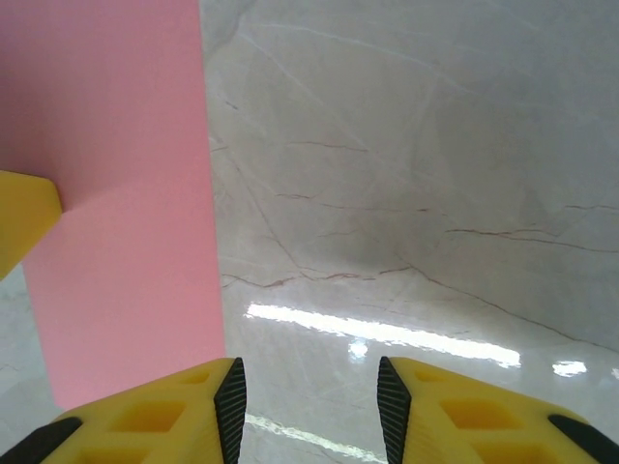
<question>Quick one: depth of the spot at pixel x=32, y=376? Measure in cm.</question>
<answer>21.9 centimeters, roughly.</answer>
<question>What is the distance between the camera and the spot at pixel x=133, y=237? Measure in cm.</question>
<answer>Its depth is about 15.6 centimeters.</answer>
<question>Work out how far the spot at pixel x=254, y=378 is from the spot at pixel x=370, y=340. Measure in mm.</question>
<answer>Straight line: 53 millimeters.</answer>
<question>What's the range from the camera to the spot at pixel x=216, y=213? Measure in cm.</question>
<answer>I'd say 13.6 centimeters.</answer>
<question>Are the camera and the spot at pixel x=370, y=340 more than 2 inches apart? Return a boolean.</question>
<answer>True</answer>
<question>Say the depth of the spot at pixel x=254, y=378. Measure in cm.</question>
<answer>Maybe 14.8 centimeters.</answer>
